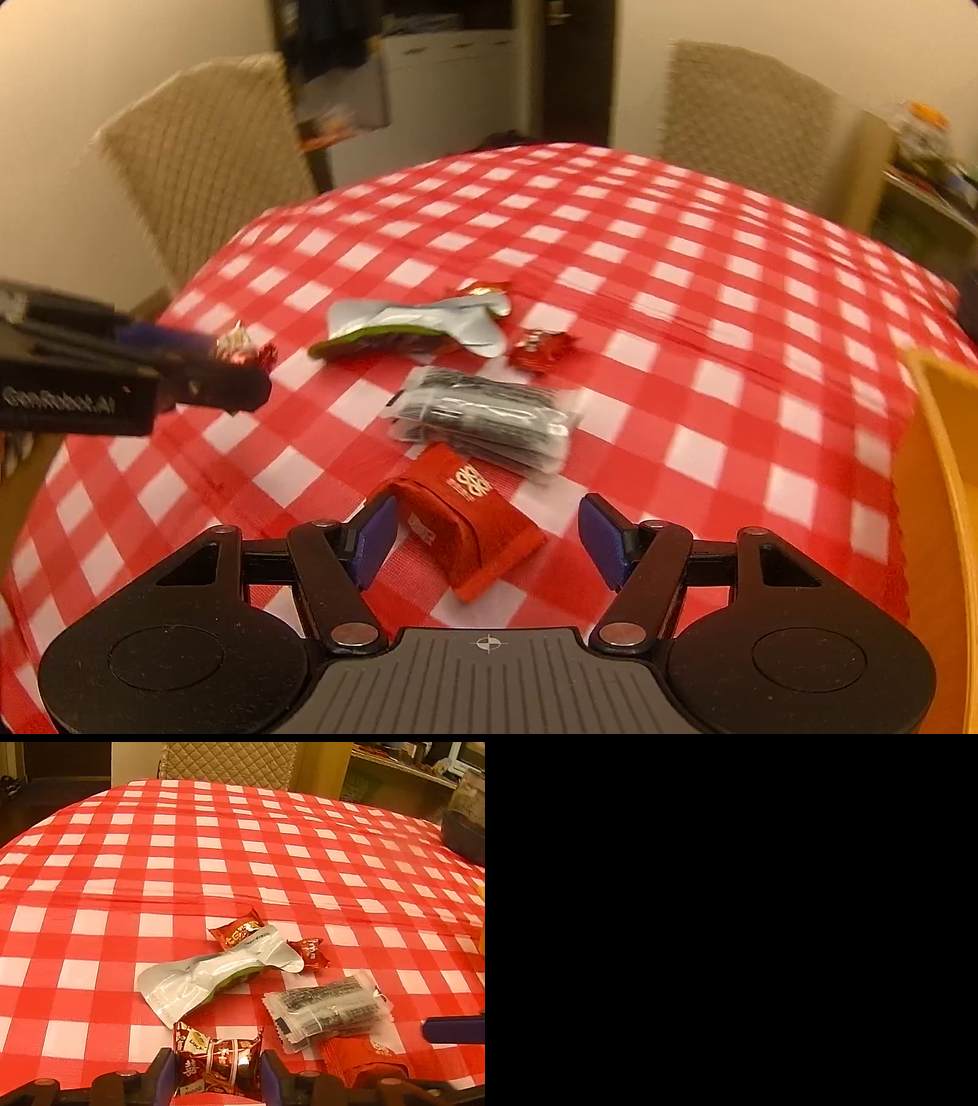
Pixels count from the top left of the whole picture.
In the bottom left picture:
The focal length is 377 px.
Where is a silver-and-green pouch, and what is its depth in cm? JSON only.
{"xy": [214, 975], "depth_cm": 24.2}
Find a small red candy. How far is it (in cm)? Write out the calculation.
Position in the image: (311, 953)
Opposite edges: (303, 938), (315, 972)
Apparent span = sqrt((315 - 303)^2 + (972 - 938)^2) = 36 px
Real span ≈ 2.8 cm
Depth = focal length * real span / apparent span = 377 * 2.8 / 36 = 29.3 cm
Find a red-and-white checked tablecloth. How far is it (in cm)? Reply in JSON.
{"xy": [78, 960], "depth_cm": 26.5}
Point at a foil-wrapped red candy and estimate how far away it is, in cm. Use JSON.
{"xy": [218, 1066], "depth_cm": 14.5}
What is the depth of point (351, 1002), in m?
0.242
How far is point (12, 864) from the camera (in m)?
0.344
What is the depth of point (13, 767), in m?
2.375
